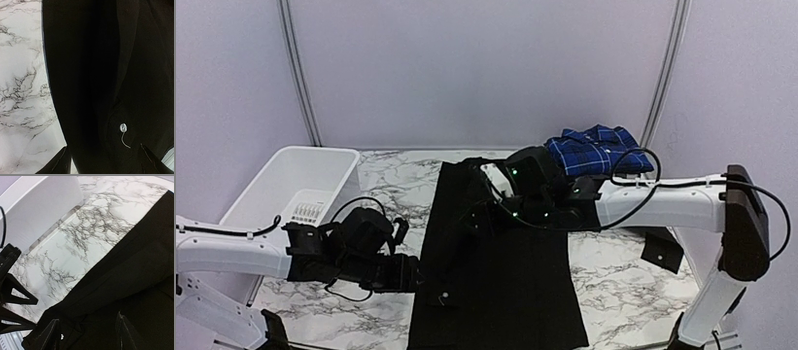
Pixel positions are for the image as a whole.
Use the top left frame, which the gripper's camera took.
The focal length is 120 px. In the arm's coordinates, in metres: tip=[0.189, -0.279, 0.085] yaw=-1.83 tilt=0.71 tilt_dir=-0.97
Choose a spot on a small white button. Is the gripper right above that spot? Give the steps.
Small white button: pixel (123, 127)
Spot straight below the gripper: (78, 133)
Offset right in the image ≈ 0.071 m
Offset up in the image ≈ 0.000 m
Image right, in the arm's axes = (cos(yaw), sin(yaw)) = (cos(-1.83), sin(-1.83)) = (-0.256, -0.967)
Image up, in the arm's axes = (-sin(yaw), cos(yaw)) = (0.967, -0.256)
Move = offset right * image right + offset up * image up = 0.071 * (-0.256, -0.967) + 0.000 * (0.967, -0.256) = (-0.018, -0.069) m
Target = tip + move = (0.189, -0.279) + (-0.018, -0.069) = (0.171, -0.348) m
Distance to move = sqrt((-0.018)^2 + (-0.069)^2) = 0.071 m
Lined up (within 0.02 m)? 0.071 >= 0.02, so no
